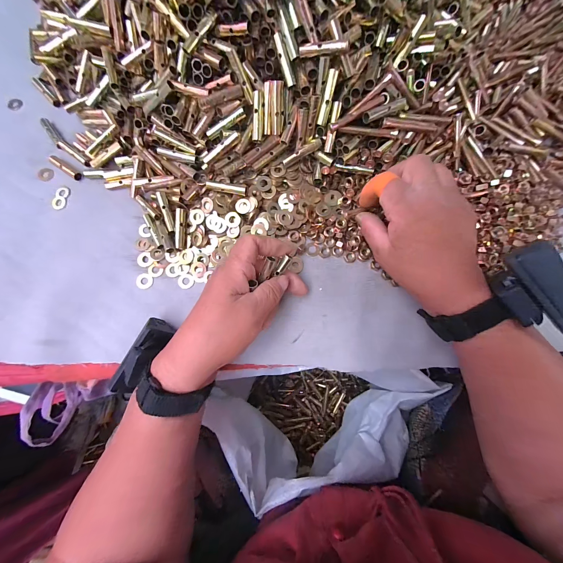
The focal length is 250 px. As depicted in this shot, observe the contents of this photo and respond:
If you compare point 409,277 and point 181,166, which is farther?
point 181,166

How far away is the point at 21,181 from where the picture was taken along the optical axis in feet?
0.969

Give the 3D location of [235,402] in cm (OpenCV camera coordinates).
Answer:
(-6.3, 16.6, 34.8)

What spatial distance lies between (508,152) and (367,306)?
23.8 centimetres

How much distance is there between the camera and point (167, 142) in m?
0.269

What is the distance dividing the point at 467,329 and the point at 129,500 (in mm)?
306

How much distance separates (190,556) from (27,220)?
1.277 ft

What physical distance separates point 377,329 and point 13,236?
1.328 feet

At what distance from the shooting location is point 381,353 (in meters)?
0.267

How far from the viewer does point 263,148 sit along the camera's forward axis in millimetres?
258

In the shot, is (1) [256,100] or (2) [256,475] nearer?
(1) [256,100]

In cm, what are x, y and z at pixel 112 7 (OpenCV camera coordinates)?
(-17.7, -28.6, 26.6)

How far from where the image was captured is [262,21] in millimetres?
229

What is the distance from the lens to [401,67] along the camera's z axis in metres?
0.238

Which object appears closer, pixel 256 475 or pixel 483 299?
pixel 483 299

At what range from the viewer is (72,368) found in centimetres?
26.5

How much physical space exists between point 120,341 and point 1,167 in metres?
0.254

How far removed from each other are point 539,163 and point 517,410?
0.911 feet

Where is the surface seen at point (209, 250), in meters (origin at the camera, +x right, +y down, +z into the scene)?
(-0.080, -0.034, 0.283)

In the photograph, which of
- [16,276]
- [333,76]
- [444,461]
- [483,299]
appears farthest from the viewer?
[444,461]

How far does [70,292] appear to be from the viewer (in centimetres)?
26.4

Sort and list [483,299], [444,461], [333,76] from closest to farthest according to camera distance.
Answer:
[483,299] → [333,76] → [444,461]

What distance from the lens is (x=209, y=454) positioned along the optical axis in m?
0.302
